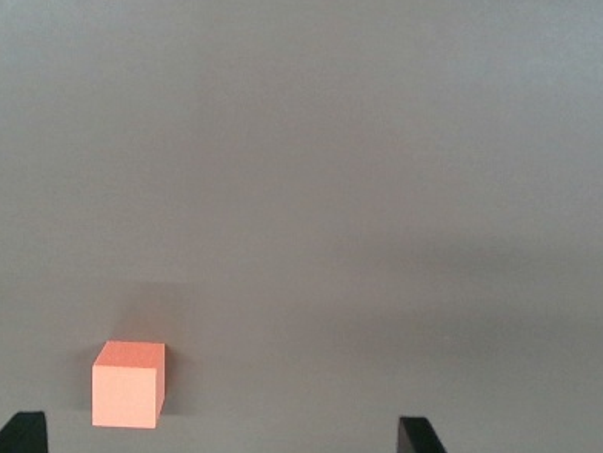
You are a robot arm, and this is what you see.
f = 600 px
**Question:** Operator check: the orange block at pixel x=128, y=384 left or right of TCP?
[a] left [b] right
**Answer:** [a]

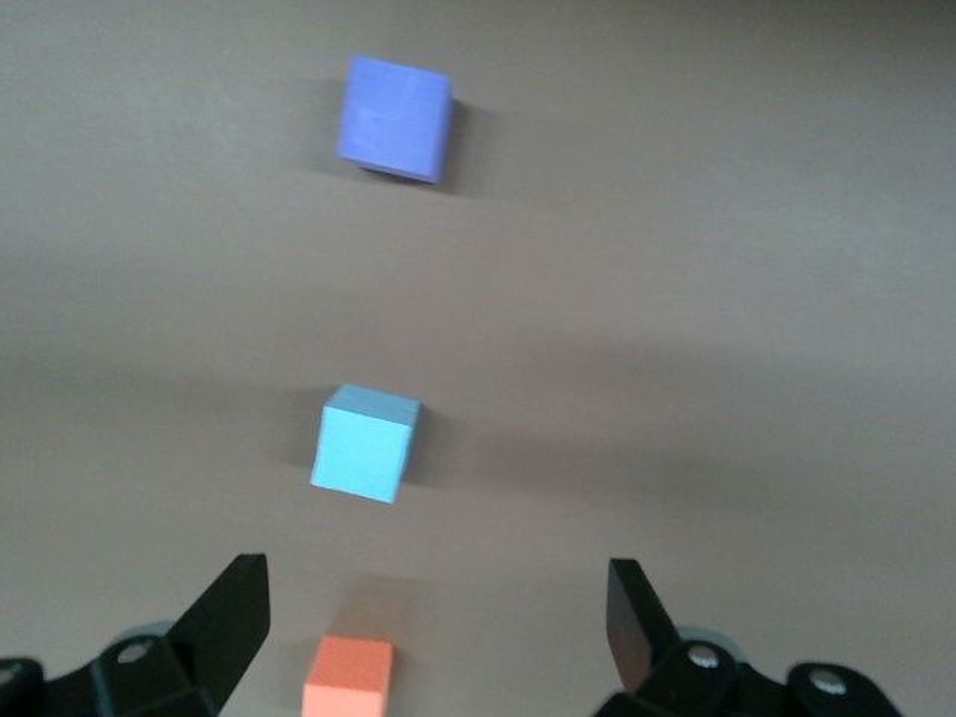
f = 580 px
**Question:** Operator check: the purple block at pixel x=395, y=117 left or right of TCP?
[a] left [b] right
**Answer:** [a]

